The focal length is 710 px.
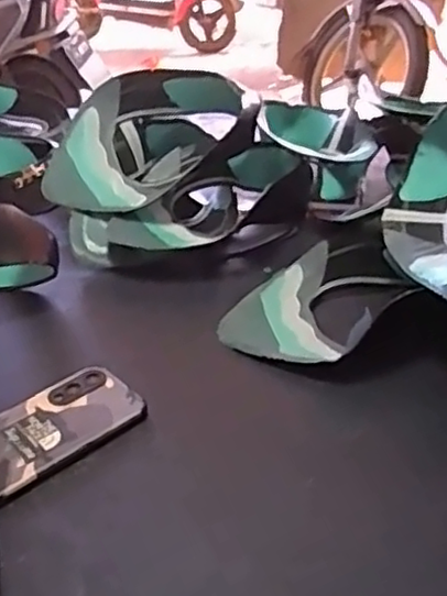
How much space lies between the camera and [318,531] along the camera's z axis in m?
0.48

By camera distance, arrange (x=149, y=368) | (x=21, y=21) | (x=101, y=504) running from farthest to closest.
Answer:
(x=21, y=21), (x=149, y=368), (x=101, y=504)

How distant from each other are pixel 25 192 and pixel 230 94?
27.0 cm

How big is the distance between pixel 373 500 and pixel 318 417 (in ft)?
0.28

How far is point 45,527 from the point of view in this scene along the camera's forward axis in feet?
1.57

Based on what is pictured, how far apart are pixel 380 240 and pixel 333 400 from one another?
207 mm

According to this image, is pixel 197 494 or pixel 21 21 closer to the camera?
pixel 197 494

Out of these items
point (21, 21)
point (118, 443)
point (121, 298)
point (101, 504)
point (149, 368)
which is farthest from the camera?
point (21, 21)

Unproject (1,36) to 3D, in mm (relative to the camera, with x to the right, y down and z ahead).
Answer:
(-799, -939, 2540)

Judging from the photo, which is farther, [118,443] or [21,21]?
[21,21]

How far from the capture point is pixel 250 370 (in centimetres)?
62.3

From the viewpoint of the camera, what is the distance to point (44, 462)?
0.52m

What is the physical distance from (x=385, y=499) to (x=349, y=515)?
1.18 inches

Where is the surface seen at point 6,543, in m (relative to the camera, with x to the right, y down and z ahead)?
(-0.146, 0.166, 0.465)

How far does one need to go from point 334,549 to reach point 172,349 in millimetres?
247

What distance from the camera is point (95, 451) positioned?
1.769ft

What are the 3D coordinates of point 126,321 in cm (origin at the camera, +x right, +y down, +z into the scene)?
(-9.5, 2.3, 68.5)

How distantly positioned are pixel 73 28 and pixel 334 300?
2.33 m

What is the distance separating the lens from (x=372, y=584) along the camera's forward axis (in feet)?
1.48

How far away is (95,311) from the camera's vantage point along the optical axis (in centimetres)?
69.5

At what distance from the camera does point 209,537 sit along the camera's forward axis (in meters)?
0.48

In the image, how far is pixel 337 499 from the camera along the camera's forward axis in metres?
0.51
